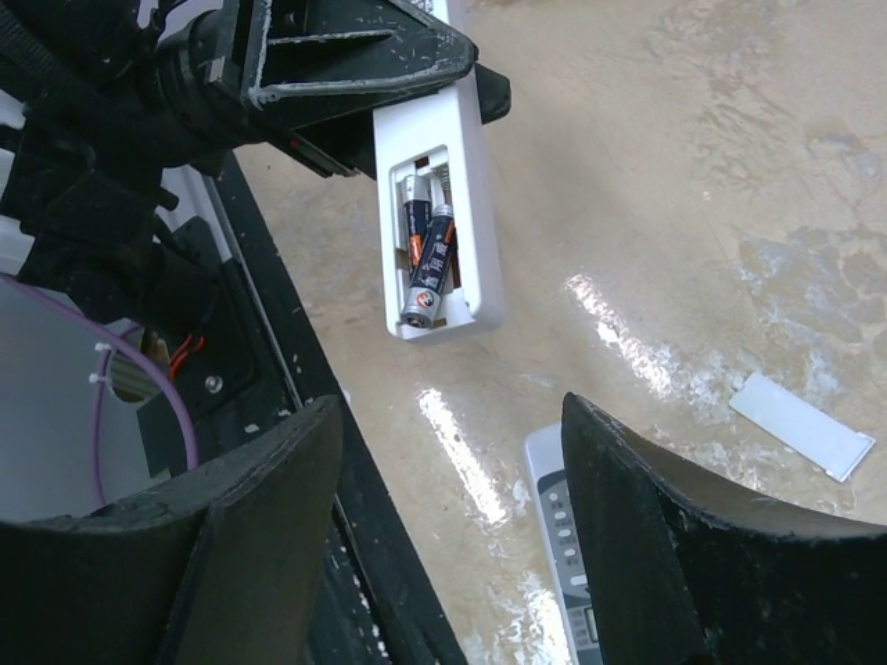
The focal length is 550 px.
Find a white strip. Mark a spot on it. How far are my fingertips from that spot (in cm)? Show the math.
Where the fingertips would meet: at (449, 406), depth ≈ 14.9 cm
White strip: at (826, 442), depth ≈ 26.7 cm
Forward = object depth − fingertip depth = 26.7 − 14.9 = 11.8 cm
Right of the fingertips ≈ 18.6 cm
Down from the fingertips ≈ 3.3 cm
Straight-line distance = √(forward² + right² + down²) = √(11.8² + 18.6² + 3.3²) = 22.3 cm
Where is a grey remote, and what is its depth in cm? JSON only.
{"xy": [543, 444], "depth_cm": 30.7}
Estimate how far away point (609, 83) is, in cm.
39.9
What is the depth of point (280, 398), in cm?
40.2
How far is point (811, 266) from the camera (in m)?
0.300
